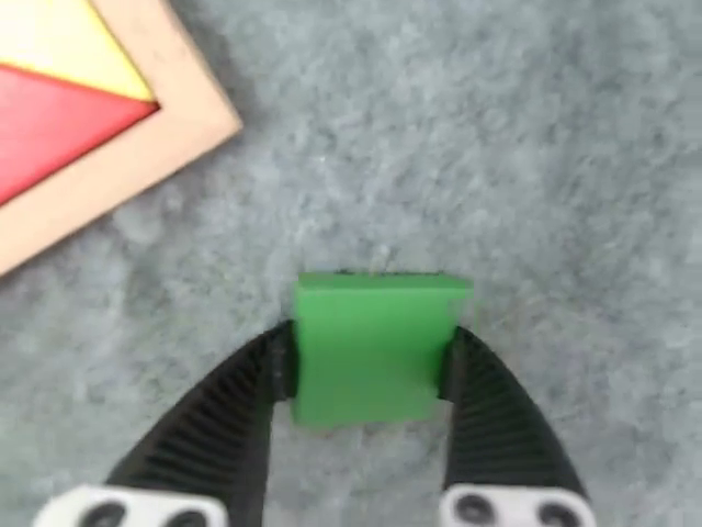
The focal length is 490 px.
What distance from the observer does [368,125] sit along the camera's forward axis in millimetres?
94

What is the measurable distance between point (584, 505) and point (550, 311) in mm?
49

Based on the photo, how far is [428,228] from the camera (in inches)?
4.07

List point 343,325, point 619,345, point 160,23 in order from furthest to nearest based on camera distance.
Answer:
point 619,345 > point 343,325 > point 160,23

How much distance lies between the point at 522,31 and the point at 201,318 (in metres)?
0.084

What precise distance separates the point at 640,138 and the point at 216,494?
4.04 inches

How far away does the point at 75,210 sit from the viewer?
0.087m

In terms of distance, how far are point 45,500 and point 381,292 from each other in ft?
0.321

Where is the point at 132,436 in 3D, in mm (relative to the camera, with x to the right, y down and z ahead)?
(-52, 40, 114)

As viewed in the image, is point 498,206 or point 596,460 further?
point 596,460

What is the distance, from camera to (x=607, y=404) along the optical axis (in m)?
0.128

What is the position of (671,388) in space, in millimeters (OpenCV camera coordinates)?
(81, 32, 129)

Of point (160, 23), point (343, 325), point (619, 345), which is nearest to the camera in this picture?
point (160, 23)

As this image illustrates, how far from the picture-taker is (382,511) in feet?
0.430

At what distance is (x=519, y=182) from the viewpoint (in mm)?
102

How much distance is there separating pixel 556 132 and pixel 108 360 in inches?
4.09

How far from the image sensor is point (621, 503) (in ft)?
0.464

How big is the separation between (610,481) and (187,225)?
0.130 meters

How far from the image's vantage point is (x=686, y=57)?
94 millimetres

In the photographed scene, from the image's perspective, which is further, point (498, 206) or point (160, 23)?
point (498, 206)

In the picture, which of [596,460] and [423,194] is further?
[596,460]

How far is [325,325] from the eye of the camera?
0.100 meters

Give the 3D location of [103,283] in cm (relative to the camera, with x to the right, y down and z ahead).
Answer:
(-5.2, 0.4, 9.9)
